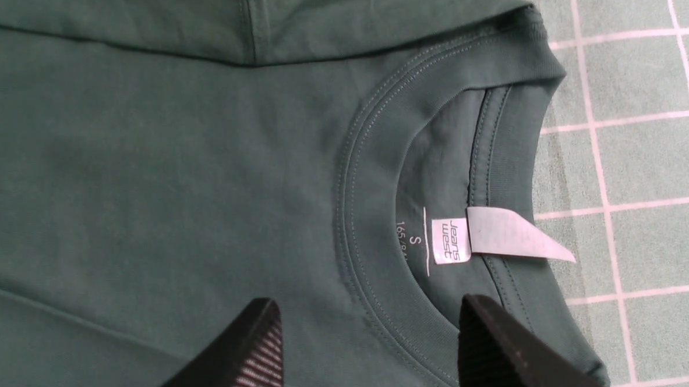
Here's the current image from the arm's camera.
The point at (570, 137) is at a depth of 25.1 centimetres.
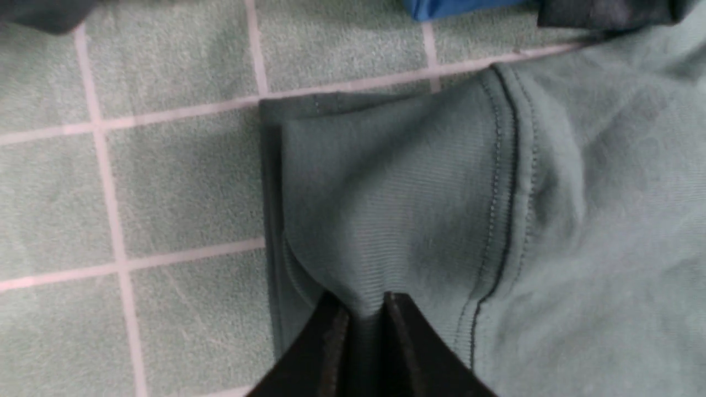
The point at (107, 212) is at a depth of 14.4 centimetres.
